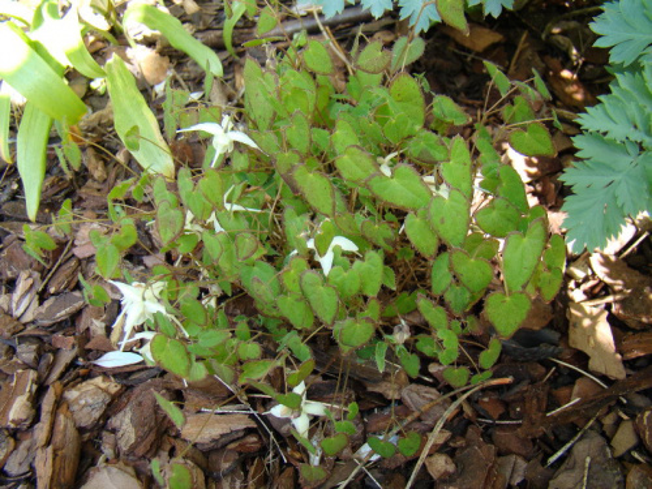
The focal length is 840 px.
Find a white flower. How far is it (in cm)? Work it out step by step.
Position in the image: (223, 136)
Edge pixels: (179, 129), (258, 148)
Size in the image = sqrt((258 - 179)^2 + (148 - 129)^2) = 81 px
True size: about 4.6 cm
Distance = focal length * true size / size in the image = 840 * 4.6 / 81 = 47.7 cm
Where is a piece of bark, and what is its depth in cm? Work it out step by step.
Position in the image: (213, 427)
Edge pixels: (181, 432), (253, 421)
Size in the image = sqrt((253 - 181)^2 + (432 - 421)^2) = 73 px
True size: about 4.4 cm
Distance = focal length * true size / size in the image = 840 * 4.4 / 73 = 50.6 cm
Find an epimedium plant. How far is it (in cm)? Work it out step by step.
Position in the image: (338, 231)
Edge pixels: (88, 290), (553, 153)
Size in the image = sqrt((553 - 88)^2 + (290 - 153)^2) = 485 px
True size: about 26.6 cm
Distance = focal length * true size / size in the image = 840 * 26.6 / 485 = 46.1 cm
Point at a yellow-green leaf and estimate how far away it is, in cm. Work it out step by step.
Position in the image: (137, 120)
Edge pixels: (108, 61), (167, 177)
Size in the image = sqrt((167 - 108)^2 + (177 - 61)^2) = 130 px
True size: about 8.7 cm
Distance = focal length * true size / size in the image = 840 * 8.7 / 130 = 56.2 cm
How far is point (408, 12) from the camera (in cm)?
52.1
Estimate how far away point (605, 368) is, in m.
0.523
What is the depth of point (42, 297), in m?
0.575
